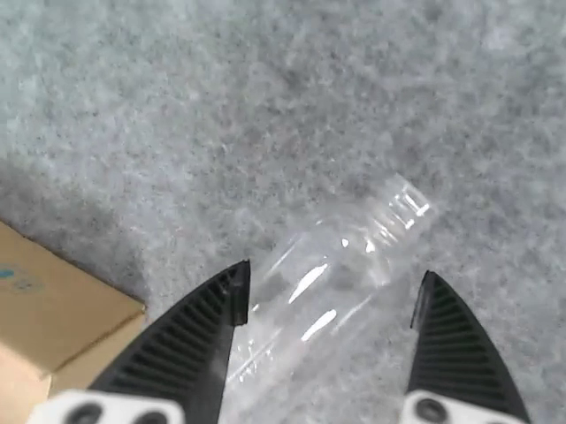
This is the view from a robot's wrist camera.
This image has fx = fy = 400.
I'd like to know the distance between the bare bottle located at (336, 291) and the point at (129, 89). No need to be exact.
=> 12 cm
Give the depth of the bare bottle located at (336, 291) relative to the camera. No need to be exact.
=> 16 cm
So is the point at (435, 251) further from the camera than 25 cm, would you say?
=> no
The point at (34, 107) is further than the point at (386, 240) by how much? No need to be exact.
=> 3 cm
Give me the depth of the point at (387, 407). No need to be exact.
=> 16 cm
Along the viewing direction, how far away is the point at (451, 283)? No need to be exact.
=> 14 cm
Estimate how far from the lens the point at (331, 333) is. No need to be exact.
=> 16 cm
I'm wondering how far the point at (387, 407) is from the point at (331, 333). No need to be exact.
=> 4 cm
